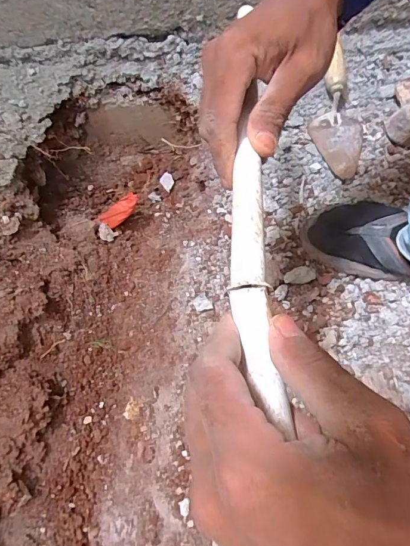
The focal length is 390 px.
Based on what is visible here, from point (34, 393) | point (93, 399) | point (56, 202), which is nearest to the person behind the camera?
point (34, 393)

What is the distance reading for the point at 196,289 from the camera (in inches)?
20.61

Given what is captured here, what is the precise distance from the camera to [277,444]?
14.5 centimetres

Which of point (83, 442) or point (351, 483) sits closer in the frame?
point (351, 483)

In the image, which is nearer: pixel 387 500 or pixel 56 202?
pixel 387 500

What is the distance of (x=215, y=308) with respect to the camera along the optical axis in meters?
0.51

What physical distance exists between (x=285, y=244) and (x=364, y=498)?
422mm

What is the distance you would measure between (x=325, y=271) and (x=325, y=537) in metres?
0.43

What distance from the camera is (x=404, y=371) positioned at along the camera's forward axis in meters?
0.48

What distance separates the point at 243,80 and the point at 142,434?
40.0 cm

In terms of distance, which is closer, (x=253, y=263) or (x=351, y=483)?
(x=351, y=483)

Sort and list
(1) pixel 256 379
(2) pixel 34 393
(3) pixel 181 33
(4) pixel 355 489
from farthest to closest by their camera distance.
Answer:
(3) pixel 181 33
(2) pixel 34 393
(1) pixel 256 379
(4) pixel 355 489

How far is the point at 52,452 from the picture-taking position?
522 mm

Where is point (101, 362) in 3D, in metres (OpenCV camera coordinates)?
(-0.159, 0.137, 0.600)

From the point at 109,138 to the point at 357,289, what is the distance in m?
0.57

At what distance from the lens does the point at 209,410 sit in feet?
0.52

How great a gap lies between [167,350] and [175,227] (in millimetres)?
247

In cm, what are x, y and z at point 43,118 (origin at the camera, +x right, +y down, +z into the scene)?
(-28.2, -27.1, 65.9)

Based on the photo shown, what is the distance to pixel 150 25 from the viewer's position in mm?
637

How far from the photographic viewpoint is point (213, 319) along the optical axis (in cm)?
50.3

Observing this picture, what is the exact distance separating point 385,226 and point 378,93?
0.981 ft

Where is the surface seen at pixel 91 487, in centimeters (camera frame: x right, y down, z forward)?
(-15.1, 28.4, 52.7)

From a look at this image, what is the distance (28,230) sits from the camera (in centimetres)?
61.0
